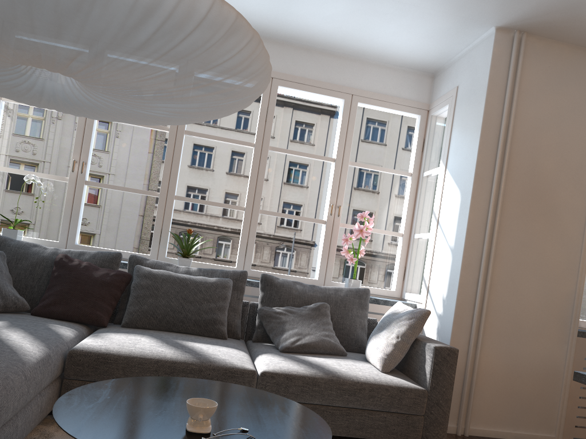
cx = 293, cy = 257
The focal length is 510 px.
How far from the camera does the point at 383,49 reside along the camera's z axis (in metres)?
4.05

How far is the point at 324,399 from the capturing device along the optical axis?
8.85 feet

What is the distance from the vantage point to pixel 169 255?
192 feet

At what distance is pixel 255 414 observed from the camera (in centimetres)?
166

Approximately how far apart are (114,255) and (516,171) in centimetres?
281

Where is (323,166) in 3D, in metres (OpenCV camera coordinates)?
(3.47, -10.38, 57.34)

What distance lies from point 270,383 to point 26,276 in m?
1.74

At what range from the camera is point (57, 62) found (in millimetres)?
1441

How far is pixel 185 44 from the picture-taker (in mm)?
1363

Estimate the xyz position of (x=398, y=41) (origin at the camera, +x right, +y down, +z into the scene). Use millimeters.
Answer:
(809, -1657, 3877)

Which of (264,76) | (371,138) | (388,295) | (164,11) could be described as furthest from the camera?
(371,138)

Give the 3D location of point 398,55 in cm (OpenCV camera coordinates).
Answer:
(86, -165, 411)

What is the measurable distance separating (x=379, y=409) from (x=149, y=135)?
59.4 metres

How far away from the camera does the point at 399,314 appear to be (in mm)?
3154

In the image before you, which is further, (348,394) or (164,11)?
(348,394)

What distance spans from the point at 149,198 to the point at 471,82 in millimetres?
57264

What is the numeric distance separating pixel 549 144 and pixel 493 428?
2017mm

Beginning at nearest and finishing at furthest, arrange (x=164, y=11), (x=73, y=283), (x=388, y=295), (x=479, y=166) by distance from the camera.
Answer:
(x=164, y=11), (x=73, y=283), (x=479, y=166), (x=388, y=295)

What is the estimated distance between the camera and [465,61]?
3845 millimetres

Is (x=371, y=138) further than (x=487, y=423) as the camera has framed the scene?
Yes

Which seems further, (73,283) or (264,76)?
(73,283)

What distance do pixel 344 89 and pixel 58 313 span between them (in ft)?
9.25

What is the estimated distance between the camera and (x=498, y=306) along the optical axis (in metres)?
3.49
